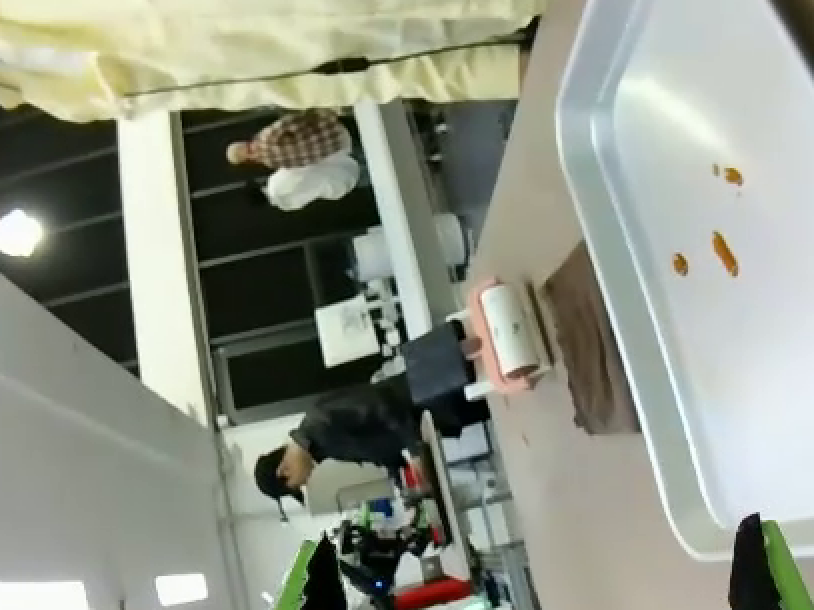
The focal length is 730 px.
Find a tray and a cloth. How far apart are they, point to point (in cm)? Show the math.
Tray: pixel (791, 393), depth ≈ 35.1 cm
Cloth: pixel (587, 341), depth ≈ 65.2 cm
Difference in the image plane ≈ 4.3 cm
Depth difference = 65.2 − 35.1 = 30.1 cm
Total distance = √(difference in the image plane² + depth difference²) = √(4.3² + 30.1²) = 30.4 cm
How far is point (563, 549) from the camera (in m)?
0.923
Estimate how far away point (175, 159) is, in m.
6.499
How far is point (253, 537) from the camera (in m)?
6.158
